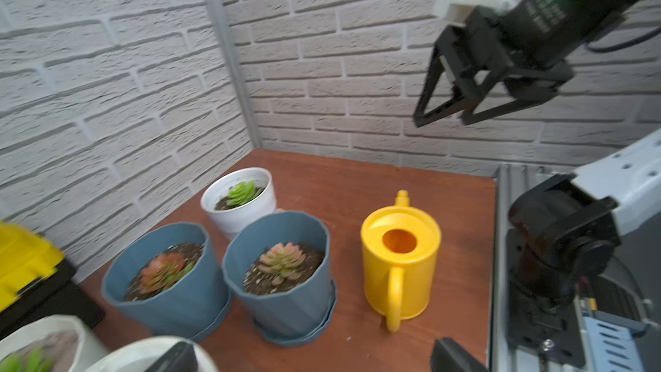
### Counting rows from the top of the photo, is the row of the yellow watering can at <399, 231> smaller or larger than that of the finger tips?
The row number is smaller for the yellow watering can at <399, 231>.

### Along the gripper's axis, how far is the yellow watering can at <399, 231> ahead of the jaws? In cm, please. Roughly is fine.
Approximately 21 cm.

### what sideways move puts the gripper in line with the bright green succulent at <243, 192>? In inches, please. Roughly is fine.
It comes to 5 in left.

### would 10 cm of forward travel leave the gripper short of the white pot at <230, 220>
Yes

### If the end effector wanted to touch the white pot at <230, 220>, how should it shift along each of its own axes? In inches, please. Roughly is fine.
Using the gripper's own axes, the move from the fingertips to the white pot at <230, 220> is 6 in left, 5 in down and 12 in forward.

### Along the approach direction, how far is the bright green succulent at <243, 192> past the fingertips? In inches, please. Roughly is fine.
14 in from the fingertips.

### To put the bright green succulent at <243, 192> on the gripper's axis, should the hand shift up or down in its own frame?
Move down.

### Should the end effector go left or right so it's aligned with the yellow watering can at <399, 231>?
Looks like right.

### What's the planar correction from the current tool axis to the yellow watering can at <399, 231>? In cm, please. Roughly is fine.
Move the gripper 11 cm right and 9 cm down.

